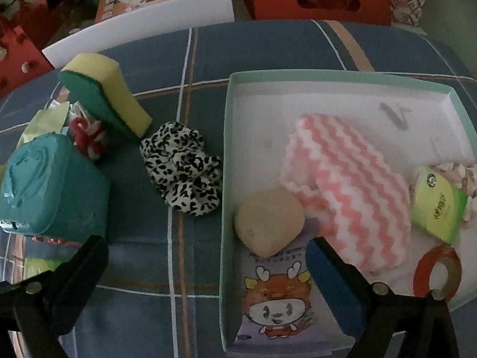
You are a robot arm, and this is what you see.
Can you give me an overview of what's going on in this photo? Two black gripper fingers reach in over a table covered with a dark blue plaid cloth. On the right, a shallow open box holds a pink and white zigzag fabric, a beige roundish item, a cartoon packet and a few other small things. On the left are a teal container, a sponge and a black-and-white spotted scrunchie.
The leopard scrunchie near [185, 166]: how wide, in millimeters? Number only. 52
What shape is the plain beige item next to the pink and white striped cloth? It is roundish, like a slightly uneven disc or ball.
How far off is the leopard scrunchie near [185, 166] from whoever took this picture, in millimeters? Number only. 173
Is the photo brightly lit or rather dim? Rather dim
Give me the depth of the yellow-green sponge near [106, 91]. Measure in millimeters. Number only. 175
